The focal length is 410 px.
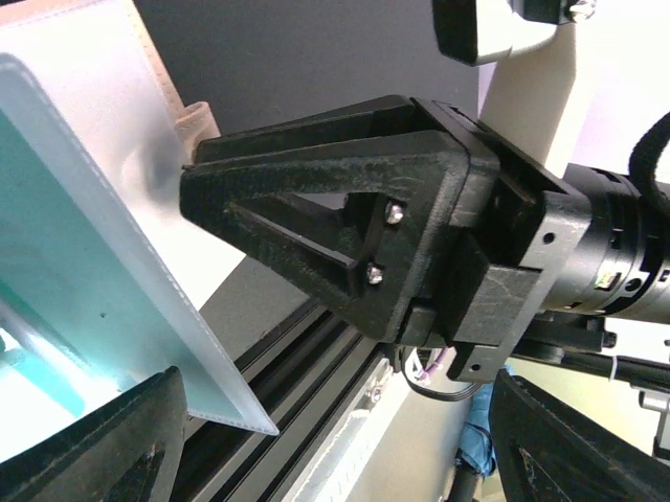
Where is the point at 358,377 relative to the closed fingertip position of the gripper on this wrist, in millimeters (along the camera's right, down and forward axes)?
(16, 57, 207)

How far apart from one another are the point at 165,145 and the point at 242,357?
0.103 metres

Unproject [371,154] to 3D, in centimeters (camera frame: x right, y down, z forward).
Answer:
(0.9, -2.7, 10.9)

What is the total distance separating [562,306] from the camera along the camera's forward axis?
0.142 metres

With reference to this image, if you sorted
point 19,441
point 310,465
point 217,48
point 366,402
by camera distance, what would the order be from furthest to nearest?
point 366,402 → point 310,465 → point 217,48 → point 19,441

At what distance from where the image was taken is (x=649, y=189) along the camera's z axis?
13.1 centimetres

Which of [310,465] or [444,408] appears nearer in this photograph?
[310,465]

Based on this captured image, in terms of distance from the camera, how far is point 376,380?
32.3 cm

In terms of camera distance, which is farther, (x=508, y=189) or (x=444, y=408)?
(x=444, y=408)

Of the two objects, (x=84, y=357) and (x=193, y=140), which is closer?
(x=84, y=357)

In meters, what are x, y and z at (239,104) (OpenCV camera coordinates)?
(-0.040, -0.062, 0.169)

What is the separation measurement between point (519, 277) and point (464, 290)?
1.5 centimetres

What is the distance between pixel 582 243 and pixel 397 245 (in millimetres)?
60

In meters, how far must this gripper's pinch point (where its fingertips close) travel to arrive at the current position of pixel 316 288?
0.043

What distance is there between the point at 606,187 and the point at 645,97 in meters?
0.508

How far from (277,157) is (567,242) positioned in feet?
0.261

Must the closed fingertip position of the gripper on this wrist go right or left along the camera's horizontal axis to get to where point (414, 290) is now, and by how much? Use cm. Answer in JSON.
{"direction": "right", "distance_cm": 2.3}

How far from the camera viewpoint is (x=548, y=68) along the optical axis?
11.3 cm

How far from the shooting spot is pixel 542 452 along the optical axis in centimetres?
7.2

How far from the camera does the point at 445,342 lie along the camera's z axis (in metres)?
0.129

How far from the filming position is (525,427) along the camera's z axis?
0.078m

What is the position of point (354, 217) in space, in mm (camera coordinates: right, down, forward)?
(7, -14, 157)

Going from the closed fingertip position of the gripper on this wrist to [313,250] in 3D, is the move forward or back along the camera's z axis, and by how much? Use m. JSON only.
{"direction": "forward", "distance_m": 0.040}

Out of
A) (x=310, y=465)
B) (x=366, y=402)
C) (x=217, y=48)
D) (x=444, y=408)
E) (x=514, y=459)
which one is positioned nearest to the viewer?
(x=514, y=459)

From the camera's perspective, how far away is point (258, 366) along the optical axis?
0.664 feet

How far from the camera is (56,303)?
101mm

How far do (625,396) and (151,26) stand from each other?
2.683 ft
